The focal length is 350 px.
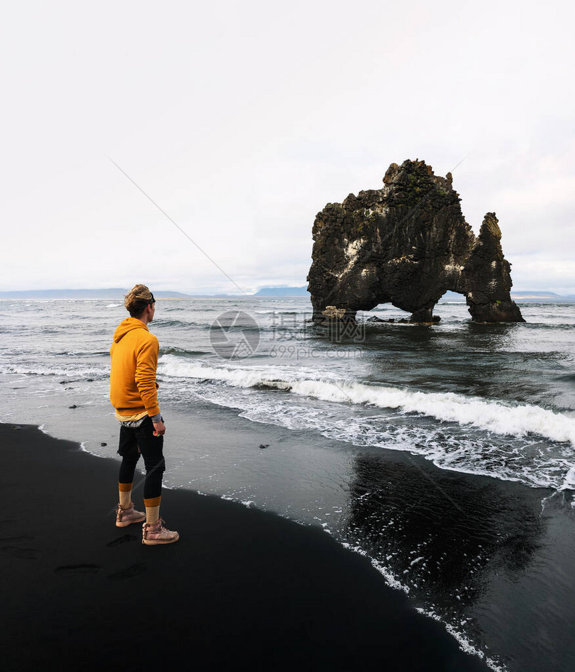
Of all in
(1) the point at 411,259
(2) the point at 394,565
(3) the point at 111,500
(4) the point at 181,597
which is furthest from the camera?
(1) the point at 411,259

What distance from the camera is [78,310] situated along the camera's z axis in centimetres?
6956

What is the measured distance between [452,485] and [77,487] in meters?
5.54

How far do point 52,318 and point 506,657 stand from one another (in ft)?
188

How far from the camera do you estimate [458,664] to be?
2566 mm

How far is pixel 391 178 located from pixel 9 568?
124 feet

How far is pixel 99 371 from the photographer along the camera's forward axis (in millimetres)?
15117

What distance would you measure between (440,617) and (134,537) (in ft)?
10.1

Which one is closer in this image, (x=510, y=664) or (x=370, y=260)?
(x=510, y=664)

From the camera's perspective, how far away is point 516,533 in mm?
4102

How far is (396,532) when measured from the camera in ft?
13.6

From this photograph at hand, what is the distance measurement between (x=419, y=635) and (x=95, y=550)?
3.11 metres

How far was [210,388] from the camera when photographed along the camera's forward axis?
40.0 feet

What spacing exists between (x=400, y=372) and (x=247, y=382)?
6.01 m

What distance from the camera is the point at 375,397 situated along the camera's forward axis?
1029 cm

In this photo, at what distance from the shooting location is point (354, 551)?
149 inches

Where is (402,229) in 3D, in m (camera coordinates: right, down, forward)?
(10.76, -9.98, 33.16)

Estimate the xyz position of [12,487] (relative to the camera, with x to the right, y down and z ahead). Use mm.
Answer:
(-3918, 2161, 5031)

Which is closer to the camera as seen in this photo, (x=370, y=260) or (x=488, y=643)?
(x=488, y=643)

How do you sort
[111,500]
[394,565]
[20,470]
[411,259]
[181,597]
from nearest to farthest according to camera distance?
[181,597] < [394,565] < [111,500] < [20,470] < [411,259]

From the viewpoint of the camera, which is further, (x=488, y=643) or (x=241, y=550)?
(x=241, y=550)

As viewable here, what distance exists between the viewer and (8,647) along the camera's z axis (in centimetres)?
250

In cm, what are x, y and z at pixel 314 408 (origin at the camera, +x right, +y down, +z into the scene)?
(74, 198, 962)
